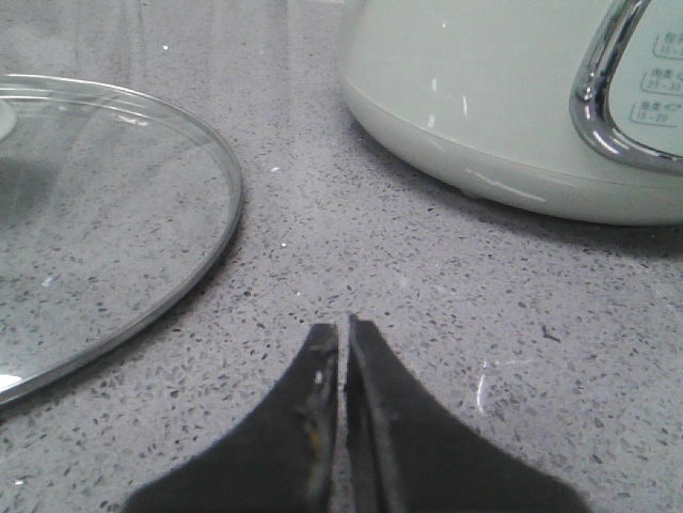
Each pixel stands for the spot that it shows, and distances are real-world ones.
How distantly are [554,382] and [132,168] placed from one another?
20.9cm

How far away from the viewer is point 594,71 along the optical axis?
0.188 metres

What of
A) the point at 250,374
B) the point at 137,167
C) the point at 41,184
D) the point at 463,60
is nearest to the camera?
the point at 250,374

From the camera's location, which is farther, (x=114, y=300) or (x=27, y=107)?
(x=27, y=107)

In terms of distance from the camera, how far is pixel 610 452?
15.6 centimetres

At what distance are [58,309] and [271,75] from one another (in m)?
0.260

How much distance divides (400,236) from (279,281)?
0.063 metres

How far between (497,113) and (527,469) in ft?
0.565

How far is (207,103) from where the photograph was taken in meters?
0.337

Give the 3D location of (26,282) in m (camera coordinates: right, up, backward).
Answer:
(-0.112, -0.017, -0.188)

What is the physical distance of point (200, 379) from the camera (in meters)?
0.162

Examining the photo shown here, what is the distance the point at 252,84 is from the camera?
371 millimetres

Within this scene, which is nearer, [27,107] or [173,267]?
[173,267]

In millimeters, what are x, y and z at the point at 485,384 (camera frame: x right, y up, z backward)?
(47, -48, -172)

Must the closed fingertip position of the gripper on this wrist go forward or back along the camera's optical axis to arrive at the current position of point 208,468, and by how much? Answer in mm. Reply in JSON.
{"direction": "back", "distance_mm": 59}

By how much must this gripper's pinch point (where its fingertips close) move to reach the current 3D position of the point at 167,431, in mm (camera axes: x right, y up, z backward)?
(-48, -21, -31)

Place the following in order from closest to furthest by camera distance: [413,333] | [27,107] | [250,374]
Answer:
[250,374] → [413,333] → [27,107]

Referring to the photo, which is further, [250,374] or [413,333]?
[413,333]

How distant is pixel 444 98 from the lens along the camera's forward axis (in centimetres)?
22.2

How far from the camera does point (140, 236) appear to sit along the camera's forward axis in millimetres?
216

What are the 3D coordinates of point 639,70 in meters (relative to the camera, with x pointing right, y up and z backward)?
(0.102, 0.057, -0.182)

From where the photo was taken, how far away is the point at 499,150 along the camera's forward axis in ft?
0.715

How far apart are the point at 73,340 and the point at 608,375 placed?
6.98 inches

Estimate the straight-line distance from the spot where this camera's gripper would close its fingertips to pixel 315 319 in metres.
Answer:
0.073

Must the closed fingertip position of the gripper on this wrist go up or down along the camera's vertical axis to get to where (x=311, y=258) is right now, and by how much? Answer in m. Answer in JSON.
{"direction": "up", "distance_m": 0.024}

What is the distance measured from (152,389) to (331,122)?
21.7cm

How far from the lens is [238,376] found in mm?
165
